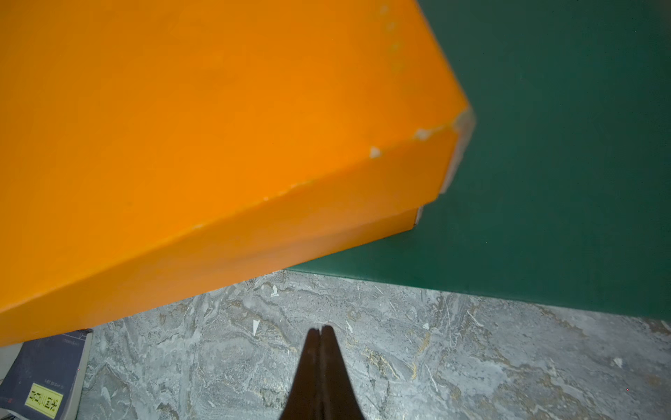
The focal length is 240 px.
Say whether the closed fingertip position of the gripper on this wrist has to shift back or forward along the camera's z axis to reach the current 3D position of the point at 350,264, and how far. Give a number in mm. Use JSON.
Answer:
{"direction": "forward", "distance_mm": 69}

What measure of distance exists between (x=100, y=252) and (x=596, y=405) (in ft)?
1.126

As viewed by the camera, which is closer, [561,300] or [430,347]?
[561,300]

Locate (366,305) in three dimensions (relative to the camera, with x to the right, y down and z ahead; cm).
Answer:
(4.9, 10.5, 26.8)

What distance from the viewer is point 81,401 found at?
38.7 centimetres

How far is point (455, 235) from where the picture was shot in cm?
14.5

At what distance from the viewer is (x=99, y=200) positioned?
6.3cm

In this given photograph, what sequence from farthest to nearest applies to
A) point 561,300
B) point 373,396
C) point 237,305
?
point 237,305
point 373,396
point 561,300

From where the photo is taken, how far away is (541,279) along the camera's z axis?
0.418ft

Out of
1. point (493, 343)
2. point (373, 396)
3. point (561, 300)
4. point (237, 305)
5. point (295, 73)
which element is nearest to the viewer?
point (295, 73)

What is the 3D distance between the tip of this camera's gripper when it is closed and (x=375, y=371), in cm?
20.2

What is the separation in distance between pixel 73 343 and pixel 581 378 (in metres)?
0.684

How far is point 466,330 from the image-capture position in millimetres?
233

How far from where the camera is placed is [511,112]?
5.77 inches

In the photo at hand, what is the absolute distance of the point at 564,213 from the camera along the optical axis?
129mm

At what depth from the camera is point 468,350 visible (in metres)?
0.229

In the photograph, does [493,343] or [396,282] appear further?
[493,343]

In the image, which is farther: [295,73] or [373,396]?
[373,396]

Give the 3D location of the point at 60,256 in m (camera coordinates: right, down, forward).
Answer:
(-0.072, 0.013, 0.064)

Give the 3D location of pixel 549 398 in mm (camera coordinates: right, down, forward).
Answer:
(196, 155, 204)

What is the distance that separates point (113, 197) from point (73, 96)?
0.133 ft

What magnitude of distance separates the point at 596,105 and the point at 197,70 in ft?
0.662

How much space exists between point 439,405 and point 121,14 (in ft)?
1.096

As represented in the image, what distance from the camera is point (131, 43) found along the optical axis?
71mm

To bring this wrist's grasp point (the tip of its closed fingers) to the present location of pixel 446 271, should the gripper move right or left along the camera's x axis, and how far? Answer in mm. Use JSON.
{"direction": "right", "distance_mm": 75}

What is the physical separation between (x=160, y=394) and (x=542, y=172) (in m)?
0.495

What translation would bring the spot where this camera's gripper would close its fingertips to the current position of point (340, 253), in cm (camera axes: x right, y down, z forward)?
(1.2, -2.0, 7.2)
